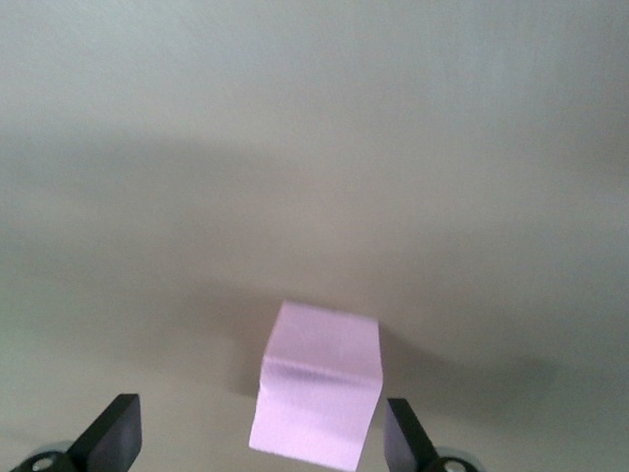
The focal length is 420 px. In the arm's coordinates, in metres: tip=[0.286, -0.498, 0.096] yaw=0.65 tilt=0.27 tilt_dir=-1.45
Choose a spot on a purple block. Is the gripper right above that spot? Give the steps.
Purple block: pixel (320, 375)
Going straight down, the gripper lands at: (280, 359)
Gap right in the image ≈ 0.020 m
Gap up in the image ≈ -0.007 m
Image right, in the arm's axes = (cos(yaw), sin(yaw)) = (cos(0.65), sin(0.65)) = (0.796, 0.605)
Image up, in the arm's axes = (-sin(yaw), cos(yaw)) = (-0.605, 0.796)
Move = gap right · image right + gap up · image up = 0.020 · (0.796, 0.605) + (-0.007) · (-0.605, 0.796) = (0.020, 0.007) m
Target = tip + move = (0.286, -0.498) + (0.020, 0.007) = (0.306, -0.491) m
Length of the move = √(0.020² + 0.007²) = 0.021 m
Lined up (within 0.02 m)? 0.021 ≥ 0.02, so no
